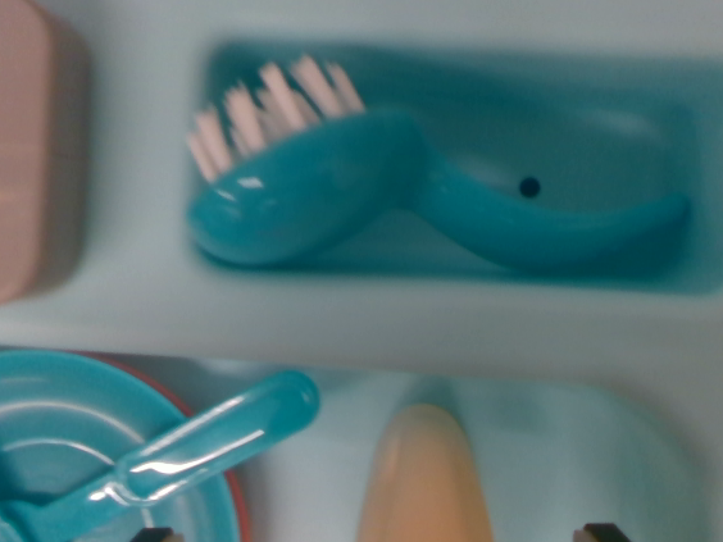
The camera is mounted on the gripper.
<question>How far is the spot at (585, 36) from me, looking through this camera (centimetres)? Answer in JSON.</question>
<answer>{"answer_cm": 13}</answer>
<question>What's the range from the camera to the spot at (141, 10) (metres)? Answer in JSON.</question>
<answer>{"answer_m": 0.13}</answer>
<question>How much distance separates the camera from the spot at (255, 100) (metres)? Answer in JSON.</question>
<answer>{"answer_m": 0.14}</answer>
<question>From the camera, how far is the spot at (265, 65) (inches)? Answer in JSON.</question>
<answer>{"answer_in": 6}</answer>
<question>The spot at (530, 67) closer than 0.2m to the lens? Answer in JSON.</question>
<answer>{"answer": true}</answer>
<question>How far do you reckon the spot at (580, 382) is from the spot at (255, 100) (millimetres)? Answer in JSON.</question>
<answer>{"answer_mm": 77}</answer>
